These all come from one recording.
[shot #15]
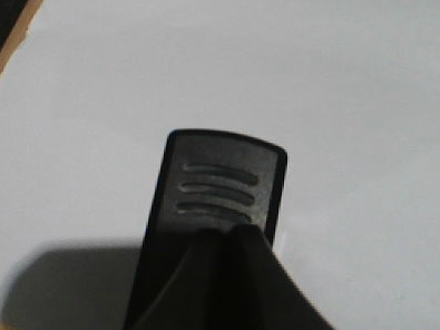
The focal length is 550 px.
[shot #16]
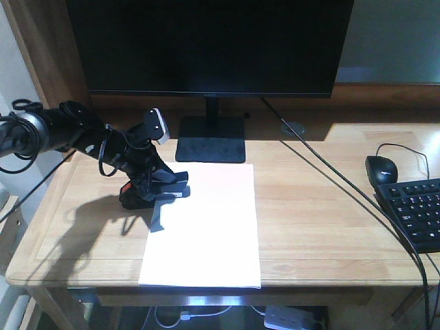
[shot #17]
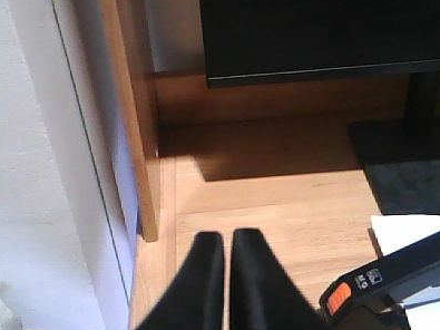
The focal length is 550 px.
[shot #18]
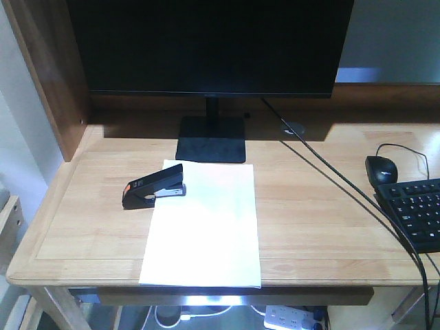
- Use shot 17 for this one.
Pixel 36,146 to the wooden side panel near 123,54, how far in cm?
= 12.4
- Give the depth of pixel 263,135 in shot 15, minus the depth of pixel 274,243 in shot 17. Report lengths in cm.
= -38.2
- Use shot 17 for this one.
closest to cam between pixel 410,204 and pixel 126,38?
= pixel 126,38
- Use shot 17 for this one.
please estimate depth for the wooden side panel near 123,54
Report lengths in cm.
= 45.4
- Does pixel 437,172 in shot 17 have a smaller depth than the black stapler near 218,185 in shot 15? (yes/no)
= no
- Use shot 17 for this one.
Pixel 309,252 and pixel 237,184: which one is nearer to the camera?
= pixel 309,252
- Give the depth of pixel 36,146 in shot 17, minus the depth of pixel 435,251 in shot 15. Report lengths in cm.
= 31.3
